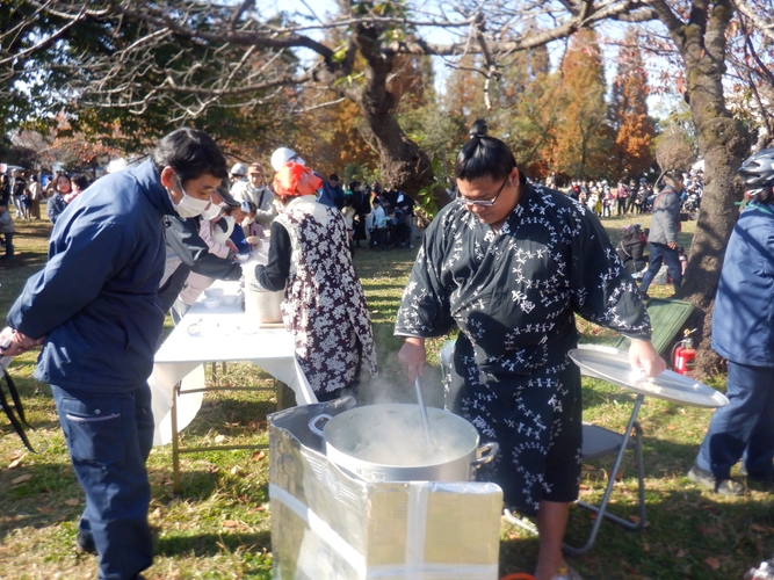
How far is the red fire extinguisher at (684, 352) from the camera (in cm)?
520.7
